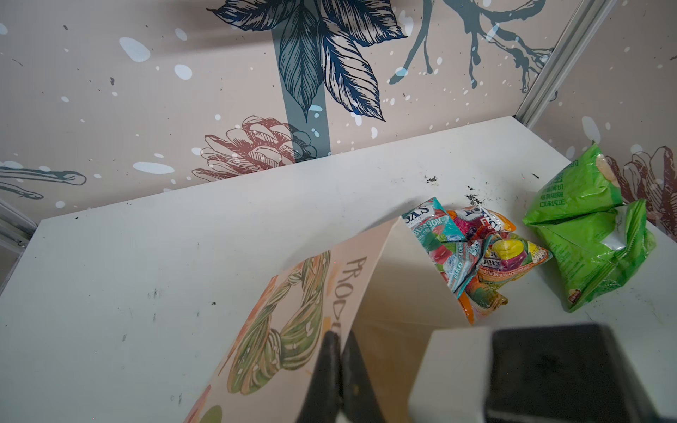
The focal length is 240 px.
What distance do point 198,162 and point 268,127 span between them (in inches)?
6.36

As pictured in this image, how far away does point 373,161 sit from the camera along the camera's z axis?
554mm

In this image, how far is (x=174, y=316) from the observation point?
1.164 ft

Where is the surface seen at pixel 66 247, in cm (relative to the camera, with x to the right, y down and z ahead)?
(-48.3, 7.0, 42.5)

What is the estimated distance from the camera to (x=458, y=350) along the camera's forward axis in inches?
2.64

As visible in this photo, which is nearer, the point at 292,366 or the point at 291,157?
the point at 292,366

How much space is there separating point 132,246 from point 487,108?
0.86 m

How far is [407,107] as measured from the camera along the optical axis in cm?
56.5

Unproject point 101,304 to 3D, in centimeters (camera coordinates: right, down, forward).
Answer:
(-36.2, 14.1, 36.5)

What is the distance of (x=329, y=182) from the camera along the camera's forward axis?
51.6 centimetres

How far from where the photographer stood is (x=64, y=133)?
0.39m

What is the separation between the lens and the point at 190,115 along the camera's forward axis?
1.429 ft

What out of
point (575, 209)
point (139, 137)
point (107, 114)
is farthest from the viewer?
point (139, 137)

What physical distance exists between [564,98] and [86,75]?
967mm

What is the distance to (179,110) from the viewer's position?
0.42m

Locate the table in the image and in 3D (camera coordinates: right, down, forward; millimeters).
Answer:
[146,256], at (-331, 82, 414)

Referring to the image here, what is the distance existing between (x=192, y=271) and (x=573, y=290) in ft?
1.93

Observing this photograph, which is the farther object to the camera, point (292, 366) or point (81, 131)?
point (81, 131)
